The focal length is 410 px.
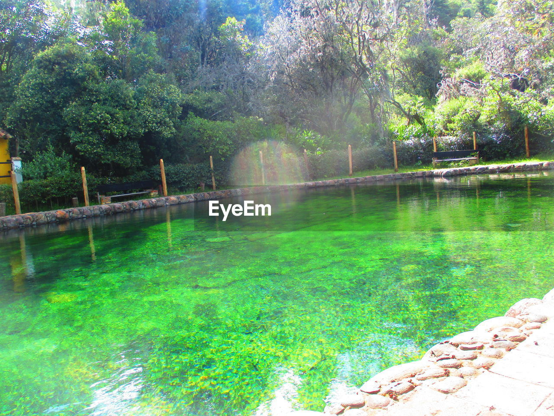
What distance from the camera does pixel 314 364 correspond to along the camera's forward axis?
292cm

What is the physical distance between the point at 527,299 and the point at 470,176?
14.7m

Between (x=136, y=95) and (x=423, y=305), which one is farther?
(x=136, y=95)

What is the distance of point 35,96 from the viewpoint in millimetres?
14242

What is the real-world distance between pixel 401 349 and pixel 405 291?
121 centimetres

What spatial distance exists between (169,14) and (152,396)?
24697 mm

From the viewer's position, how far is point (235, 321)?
12.4ft

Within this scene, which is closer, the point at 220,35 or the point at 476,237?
the point at 476,237

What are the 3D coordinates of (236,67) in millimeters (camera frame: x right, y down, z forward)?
(-2112, -7230, 21312)

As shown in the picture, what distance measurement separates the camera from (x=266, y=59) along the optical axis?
20.7 metres

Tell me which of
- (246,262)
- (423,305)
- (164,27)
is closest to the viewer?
(423,305)

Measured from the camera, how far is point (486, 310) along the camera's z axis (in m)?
3.50

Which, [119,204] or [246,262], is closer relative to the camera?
[246,262]

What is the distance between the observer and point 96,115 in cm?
1391

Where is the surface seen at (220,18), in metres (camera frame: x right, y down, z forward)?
(-3.33, -11.22, 24.52)

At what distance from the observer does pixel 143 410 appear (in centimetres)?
253

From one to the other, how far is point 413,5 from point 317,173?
27.5 meters

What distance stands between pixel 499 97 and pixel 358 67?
6.42 metres

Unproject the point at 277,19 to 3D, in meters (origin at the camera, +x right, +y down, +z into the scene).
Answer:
(0.03, -9.50, 20.80)

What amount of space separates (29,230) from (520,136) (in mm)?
19101

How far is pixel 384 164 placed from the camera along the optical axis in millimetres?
19453

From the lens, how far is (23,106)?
560 inches

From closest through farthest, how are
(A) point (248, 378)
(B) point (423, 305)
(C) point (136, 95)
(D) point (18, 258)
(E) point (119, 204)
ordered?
(A) point (248, 378)
(B) point (423, 305)
(D) point (18, 258)
(E) point (119, 204)
(C) point (136, 95)
